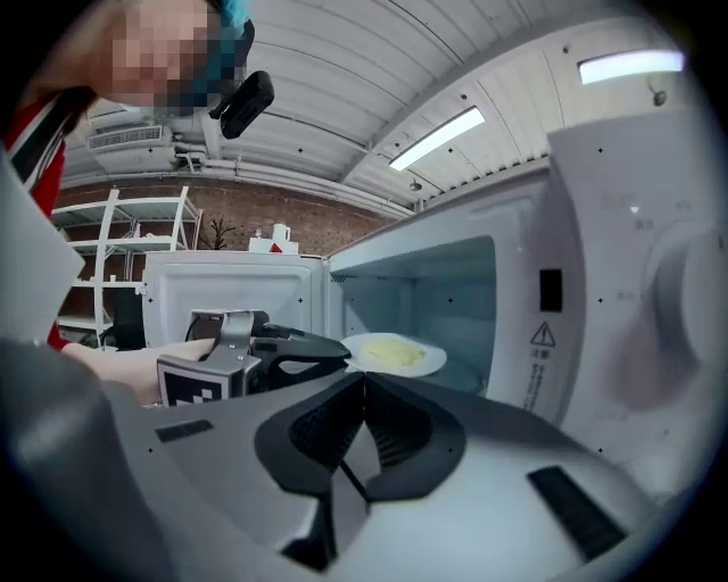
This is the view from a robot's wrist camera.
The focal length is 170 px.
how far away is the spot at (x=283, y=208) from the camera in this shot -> The distance between the lens and the spot at (x=283, y=208) is 223cm.
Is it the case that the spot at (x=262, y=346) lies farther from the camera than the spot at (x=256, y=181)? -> No.
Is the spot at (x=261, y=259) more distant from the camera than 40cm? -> No.
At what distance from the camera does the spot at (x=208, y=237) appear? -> From the viewpoint of this photo, the spot at (x=208, y=237) is 171cm away.
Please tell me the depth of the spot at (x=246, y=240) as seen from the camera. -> The estimated depth of the spot at (x=246, y=240) from the camera is 198cm.
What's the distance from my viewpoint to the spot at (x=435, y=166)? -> The estimated depth of the spot at (x=435, y=166) from the camera is 212cm.
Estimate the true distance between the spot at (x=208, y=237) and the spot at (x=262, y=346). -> A string stretched from the spot at (x=208, y=237) to the spot at (x=262, y=346) would measure 256cm.
